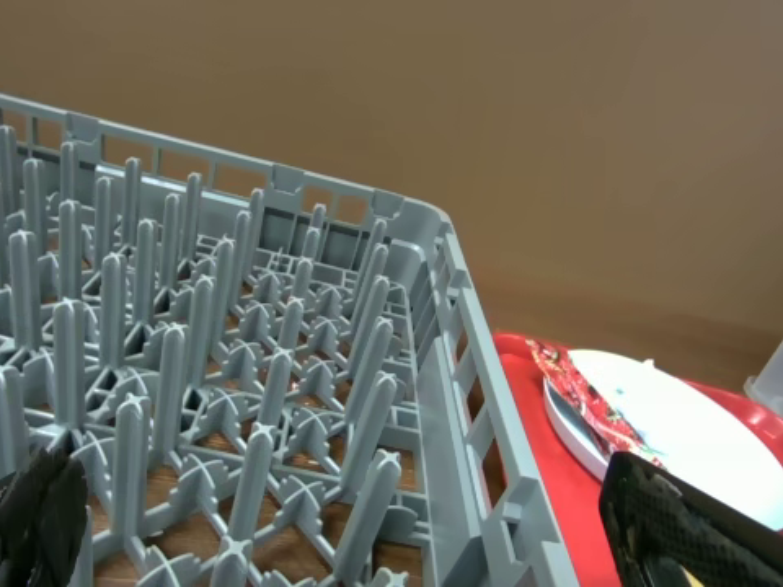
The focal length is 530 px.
Euclidean distance to the plate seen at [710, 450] from fingertips: 44.6 cm
